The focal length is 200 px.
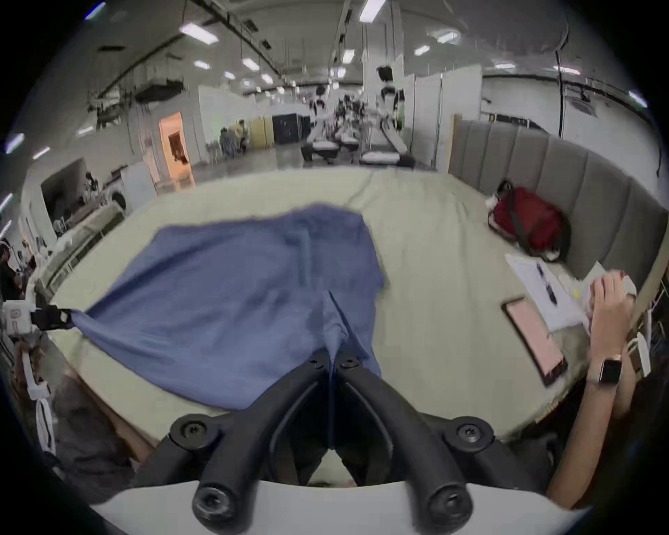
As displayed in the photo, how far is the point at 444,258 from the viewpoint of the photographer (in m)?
0.34

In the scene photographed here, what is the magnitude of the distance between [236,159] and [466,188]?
6.59 meters

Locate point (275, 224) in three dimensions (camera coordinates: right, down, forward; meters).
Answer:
(-0.129, -0.094, 0.410)

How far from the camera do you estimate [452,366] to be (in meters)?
0.19

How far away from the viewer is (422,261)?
13.24 inches

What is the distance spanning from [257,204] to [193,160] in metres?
7.53

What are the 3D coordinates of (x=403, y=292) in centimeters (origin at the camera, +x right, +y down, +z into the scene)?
(10.2, 3.7, 28.1)

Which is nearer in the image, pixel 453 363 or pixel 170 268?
pixel 453 363

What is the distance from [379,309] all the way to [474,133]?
3.219 ft

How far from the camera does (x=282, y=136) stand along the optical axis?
6.52m

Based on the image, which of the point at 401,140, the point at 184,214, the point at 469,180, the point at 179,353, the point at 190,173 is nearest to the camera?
the point at 179,353

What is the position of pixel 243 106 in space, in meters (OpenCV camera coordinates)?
(-3.451, -6.134, 5.325)

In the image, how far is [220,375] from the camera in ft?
0.49

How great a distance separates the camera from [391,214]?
48.4cm

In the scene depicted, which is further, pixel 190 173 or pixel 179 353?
pixel 190 173

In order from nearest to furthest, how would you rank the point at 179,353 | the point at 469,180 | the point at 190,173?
1. the point at 179,353
2. the point at 469,180
3. the point at 190,173

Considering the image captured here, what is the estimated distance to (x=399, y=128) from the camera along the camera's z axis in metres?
2.01

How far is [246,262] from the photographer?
327 millimetres

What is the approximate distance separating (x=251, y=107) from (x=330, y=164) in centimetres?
579.2

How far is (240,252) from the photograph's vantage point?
0.35 m

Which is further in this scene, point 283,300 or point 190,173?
point 190,173

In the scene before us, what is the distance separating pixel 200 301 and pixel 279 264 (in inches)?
5.45

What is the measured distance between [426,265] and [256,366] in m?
0.30
